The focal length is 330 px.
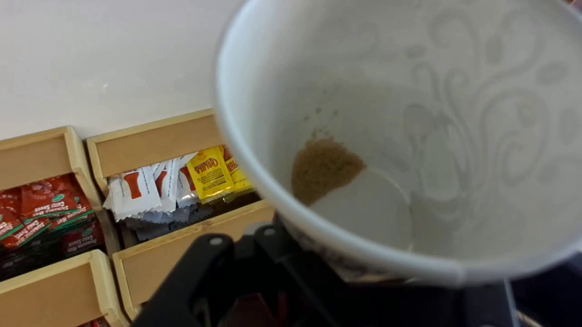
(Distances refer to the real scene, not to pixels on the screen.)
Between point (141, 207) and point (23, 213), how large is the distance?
0.327 ft

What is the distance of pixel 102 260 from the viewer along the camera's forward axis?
27.5cm

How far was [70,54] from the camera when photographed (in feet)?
0.891

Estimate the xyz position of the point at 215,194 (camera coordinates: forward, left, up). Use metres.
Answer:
(0.366, 0.086, -0.031)

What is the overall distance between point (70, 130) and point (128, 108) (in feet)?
0.187

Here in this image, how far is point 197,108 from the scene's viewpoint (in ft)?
1.267

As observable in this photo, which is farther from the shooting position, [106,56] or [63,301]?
[106,56]

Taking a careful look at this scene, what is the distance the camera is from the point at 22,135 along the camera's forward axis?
1.049ft

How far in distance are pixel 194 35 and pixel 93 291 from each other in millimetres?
233

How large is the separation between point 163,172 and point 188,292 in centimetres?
28.8

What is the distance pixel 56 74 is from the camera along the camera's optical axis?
282 mm

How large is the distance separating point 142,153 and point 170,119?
5.2 cm

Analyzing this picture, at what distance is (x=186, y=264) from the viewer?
98 millimetres

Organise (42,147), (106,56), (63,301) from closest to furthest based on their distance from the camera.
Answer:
(63,301)
(106,56)
(42,147)

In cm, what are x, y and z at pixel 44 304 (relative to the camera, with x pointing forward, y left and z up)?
(25.7, 19.1, -10.7)

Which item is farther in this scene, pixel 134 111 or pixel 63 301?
pixel 134 111

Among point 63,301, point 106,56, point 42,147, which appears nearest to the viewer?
point 63,301

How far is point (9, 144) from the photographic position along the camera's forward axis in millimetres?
311

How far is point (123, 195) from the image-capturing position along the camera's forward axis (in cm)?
32.9

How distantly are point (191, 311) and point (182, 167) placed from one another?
306 millimetres

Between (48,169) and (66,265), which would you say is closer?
(66,265)

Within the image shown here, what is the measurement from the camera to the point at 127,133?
0.362 meters

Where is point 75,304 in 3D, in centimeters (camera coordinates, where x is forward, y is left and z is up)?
(26.0, 17.0, -10.8)
